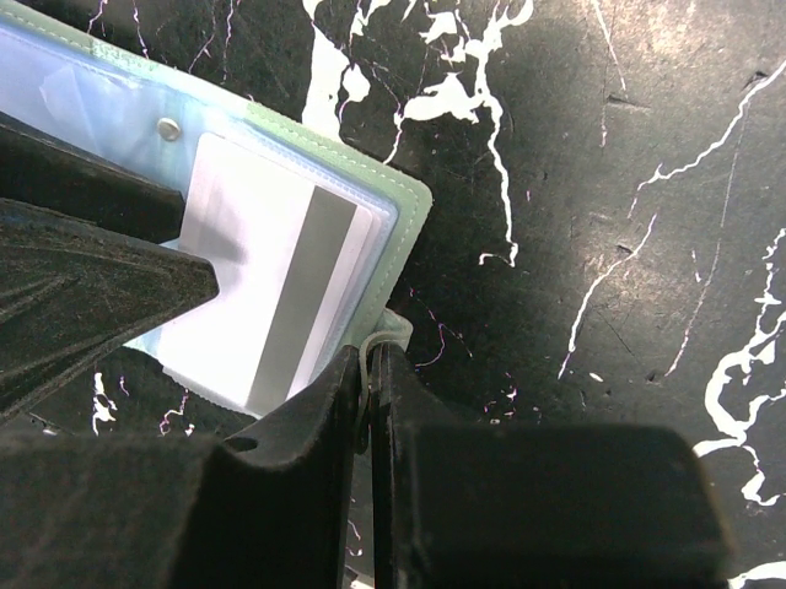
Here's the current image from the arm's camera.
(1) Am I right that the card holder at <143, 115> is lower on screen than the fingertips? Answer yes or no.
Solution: no
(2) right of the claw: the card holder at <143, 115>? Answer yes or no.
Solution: no
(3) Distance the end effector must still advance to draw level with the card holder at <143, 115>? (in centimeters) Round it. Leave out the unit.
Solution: 5
